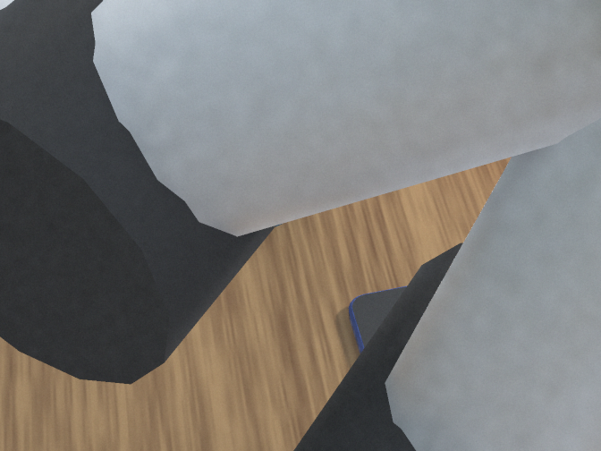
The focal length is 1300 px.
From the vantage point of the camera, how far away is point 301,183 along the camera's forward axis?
32.5 centimetres

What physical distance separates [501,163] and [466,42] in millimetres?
480

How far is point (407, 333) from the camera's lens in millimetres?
432

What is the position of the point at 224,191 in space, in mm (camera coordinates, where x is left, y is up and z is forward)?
(20, 9, 341)

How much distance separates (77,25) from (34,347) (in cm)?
10.8

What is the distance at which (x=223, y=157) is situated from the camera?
0.328 meters

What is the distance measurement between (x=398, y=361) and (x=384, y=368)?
20 millimetres

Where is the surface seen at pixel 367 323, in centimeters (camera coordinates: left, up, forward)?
(-3.3, -4.9, 64.8)

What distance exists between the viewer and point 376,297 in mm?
660

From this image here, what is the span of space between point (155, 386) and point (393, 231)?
0.158 m

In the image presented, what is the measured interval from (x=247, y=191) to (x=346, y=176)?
0.033m

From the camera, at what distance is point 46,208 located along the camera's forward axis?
351 mm

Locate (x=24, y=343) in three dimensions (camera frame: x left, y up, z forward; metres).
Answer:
(0.087, -0.037, 0.411)

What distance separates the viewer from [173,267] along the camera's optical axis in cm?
35.3

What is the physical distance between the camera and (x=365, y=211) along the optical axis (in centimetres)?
71.7

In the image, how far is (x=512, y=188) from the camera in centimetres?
31.9

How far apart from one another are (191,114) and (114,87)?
30 mm

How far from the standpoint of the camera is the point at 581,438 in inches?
13.28
